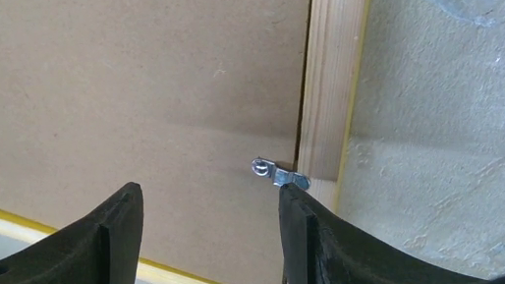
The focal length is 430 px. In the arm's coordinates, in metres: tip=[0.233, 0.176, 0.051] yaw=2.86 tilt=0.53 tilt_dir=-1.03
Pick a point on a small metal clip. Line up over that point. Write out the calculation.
Small metal clip: pixel (263, 167)
Going straight down, the gripper lands at: (239, 152)
Error right in the picture ≈ 0.011 m
Error up in the picture ≈ -0.004 m
Picture right, in the arm's axes = (cos(yaw), sin(yaw)) = (cos(2.86), sin(2.86)) = (-0.961, 0.278)
Picture up, in the arm's axes = (-sin(yaw), cos(yaw)) = (-0.278, -0.961)
Move = error right × picture right + error up × picture up = 0.011 × (-0.961, 0.278) + (-0.004) × (-0.278, -0.961) = (-0.009, 0.007) m
Target = tip + move = (0.233, 0.176) + (-0.009, 0.007) = (0.224, 0.183) m
Length of the move = √((-0.009)² + 0.007²) = 0.011 m
Lined up already (within 0.02 m)? 0.011 < 0.02, so yes
